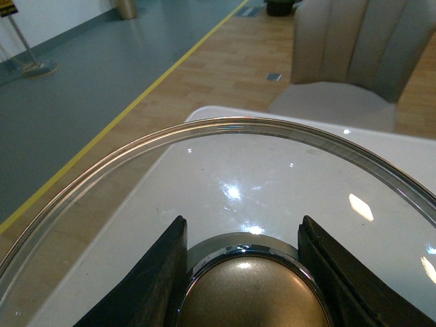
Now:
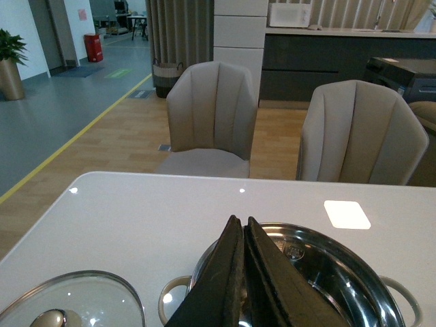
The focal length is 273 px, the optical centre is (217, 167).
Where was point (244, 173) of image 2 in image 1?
[390, 121]
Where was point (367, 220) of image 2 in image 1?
out of view
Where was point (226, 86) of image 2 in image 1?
out of view
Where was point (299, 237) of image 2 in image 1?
out of view
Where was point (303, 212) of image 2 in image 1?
out of view
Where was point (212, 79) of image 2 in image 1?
out of view
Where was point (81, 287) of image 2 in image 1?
hidden
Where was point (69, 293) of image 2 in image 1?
hidden
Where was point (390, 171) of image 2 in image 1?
out of view
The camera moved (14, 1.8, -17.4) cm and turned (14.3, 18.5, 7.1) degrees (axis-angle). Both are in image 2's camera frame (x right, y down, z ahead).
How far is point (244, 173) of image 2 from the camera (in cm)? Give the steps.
Same point in image 1: (390, 121)
Lens distortion: small
With the camera's turn undone = (390, 121) rotated by (-14.3, -18.5, -7.1) degrees = (281, 178)
Shift in x = 281 - 244 = 37 px
Pixels from centre = 281 - 217 = 64 px
Depth = (focal length * move right - pixels from centre * move ahead) / shift = (273 * 14 - 64 * (-17.4)) / 37 = (3822 - (-1113.6)) / 37 = 4935.6 / 37 = 133.4 cm
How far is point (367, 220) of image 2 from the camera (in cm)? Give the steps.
Same point in image 1: out of view, so can't triangulate
Depth by eye ~ 64.7 cm
